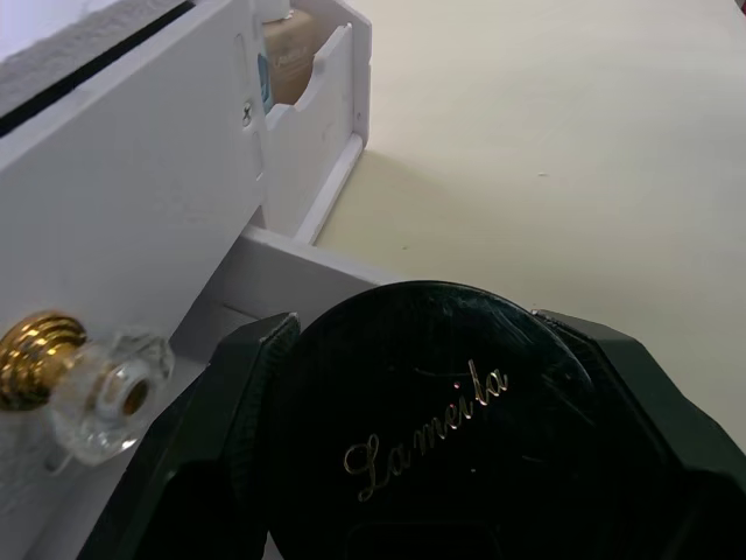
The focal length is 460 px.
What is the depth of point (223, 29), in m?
0.090
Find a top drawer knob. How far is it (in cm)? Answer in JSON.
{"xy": [101, 387], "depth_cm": 6.2}
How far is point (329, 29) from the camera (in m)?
0.189
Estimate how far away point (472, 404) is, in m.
0.065
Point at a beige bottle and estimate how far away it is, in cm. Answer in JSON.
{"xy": [288, 28], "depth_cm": 17.1}
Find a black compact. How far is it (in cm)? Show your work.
Pixel: (438, 420)
Edge pixels: (156, 420), (711, 420)
Size in the image = 711 - 156 = 555 px
Actual size ≈ 7.4 cm
Depth = focal length × actual size / size in the image = 460 × 7.4 / 555 = 6.1 cm
